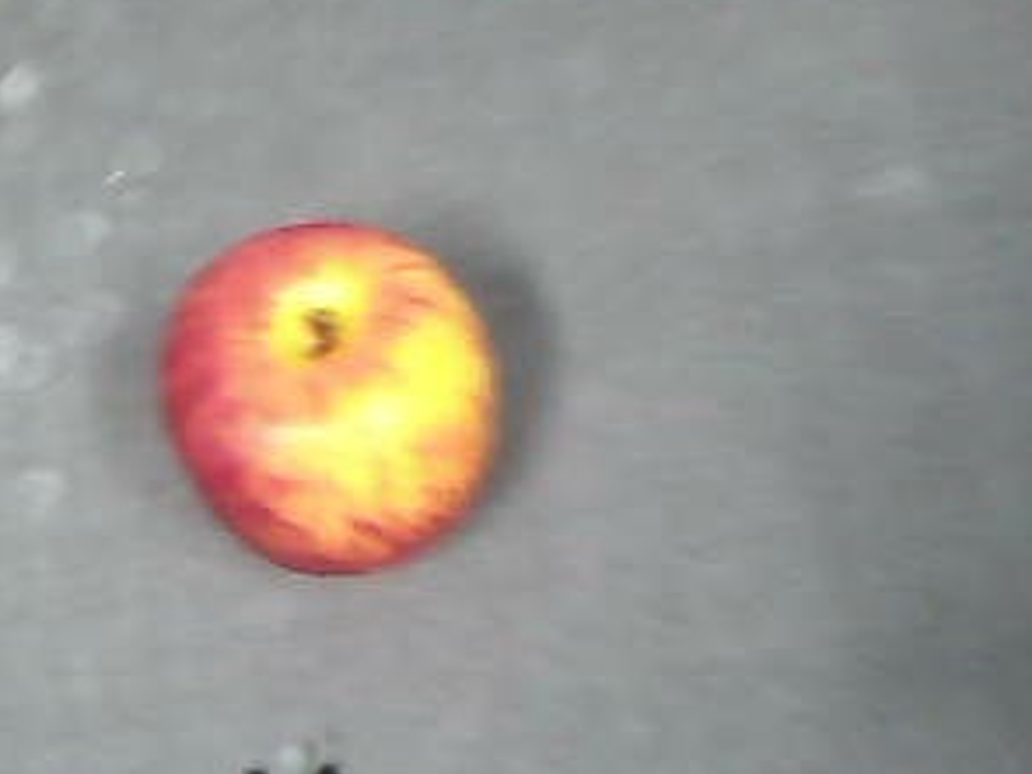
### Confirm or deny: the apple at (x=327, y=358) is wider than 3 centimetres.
Yes.

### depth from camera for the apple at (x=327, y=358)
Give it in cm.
33.7 centimetres.

